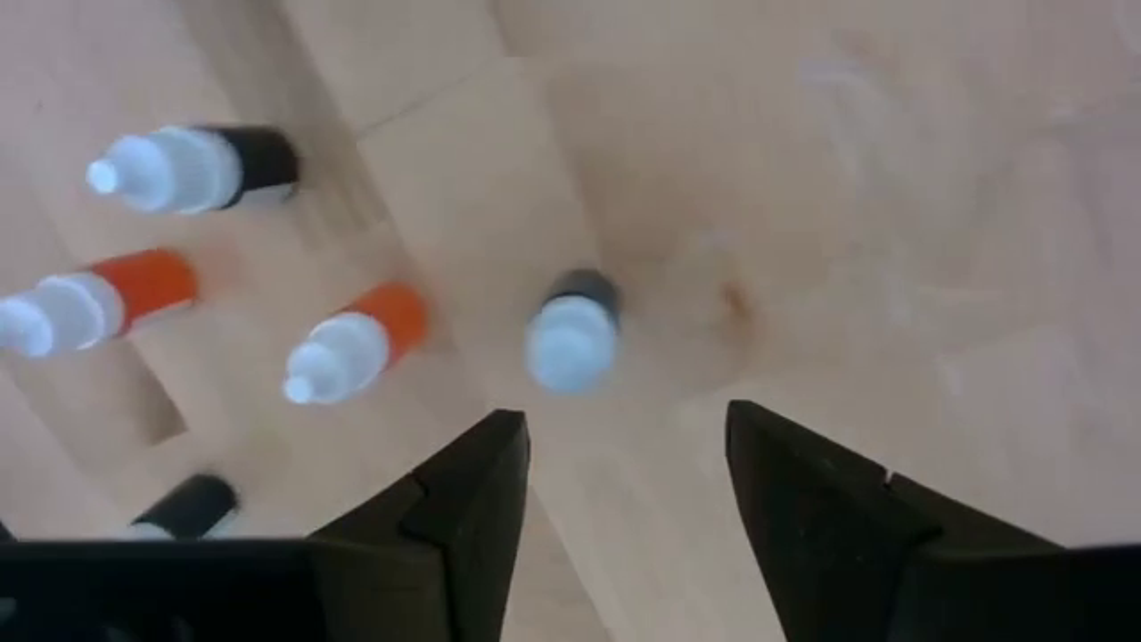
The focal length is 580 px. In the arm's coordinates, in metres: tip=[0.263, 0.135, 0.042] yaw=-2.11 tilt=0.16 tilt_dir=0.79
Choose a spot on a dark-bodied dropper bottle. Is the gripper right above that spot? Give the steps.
Dark-bodied dropper bottle: pixel (571, 336)
Where the gripper would land: (639, 341)
Error right in the image ~ -0.012 m
Error up in the image ~ 0.015 m
Image right, in the arm's axes = (cos(yaw), sin(yaw)) = (cos(-2.11), sin(-2.11)) = (-0.513, -0.858)
Image up, in the arm's axes = (-sin(yaw), cos(yaw)) = (0.858, -0.513)
Move = error right * image right + error up * image up = -0.012 * (-0.513, -0.858) + 0.015 * (0.858, -0.513) = (0.019, 0.003) m
Goal = tip + move = (0.263, 0.135) + (0.019, 0.003) = (0.282, 0.138) m
Distance to move = sqrt(0.019**2 + 0.003**2) = 0.019 m
Lined up (within 0.02 m)? 0.019 < 0.02, so yes
